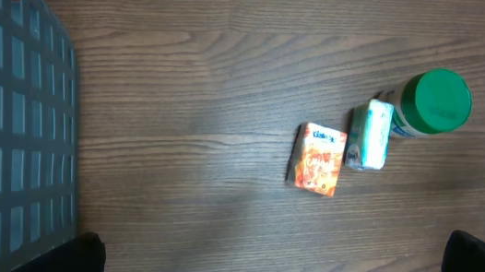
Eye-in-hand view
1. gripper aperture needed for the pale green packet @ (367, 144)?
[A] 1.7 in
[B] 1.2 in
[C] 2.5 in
A
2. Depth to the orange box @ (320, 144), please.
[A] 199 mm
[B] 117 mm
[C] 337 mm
C
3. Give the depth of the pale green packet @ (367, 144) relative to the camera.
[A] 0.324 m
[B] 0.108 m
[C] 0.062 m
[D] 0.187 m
A
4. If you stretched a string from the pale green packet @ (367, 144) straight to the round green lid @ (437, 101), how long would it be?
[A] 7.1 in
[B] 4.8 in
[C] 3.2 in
C
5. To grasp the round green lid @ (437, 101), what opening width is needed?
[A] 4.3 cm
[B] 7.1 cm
B
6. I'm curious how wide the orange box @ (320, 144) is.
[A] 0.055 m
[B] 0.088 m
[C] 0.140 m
A
